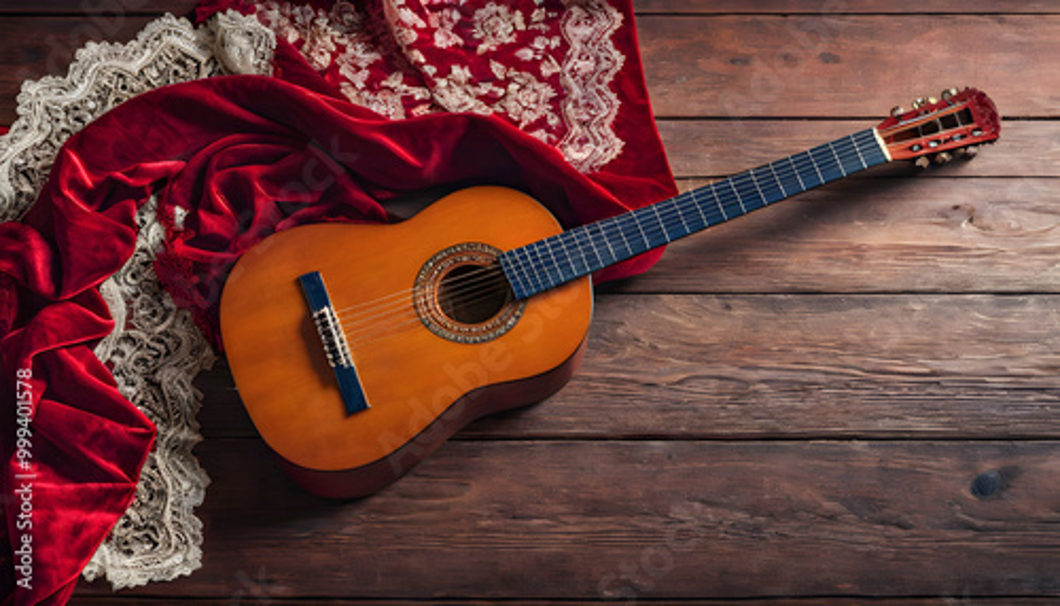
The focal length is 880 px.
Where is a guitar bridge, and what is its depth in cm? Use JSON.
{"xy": [333, 342], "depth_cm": 105.7}
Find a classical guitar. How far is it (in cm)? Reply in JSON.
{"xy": [482, 299], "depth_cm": 114.5}
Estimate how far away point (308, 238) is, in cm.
111.7
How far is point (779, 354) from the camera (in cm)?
122.3
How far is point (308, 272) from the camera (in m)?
1.10
